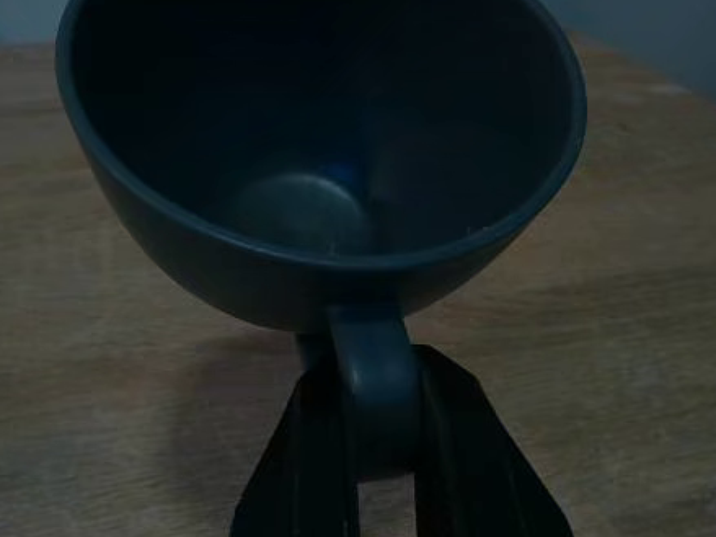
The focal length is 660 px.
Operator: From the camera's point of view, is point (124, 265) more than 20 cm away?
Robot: yes
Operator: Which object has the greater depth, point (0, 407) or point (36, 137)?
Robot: point (36, 137)
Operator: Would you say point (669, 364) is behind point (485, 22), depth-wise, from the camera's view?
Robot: yes
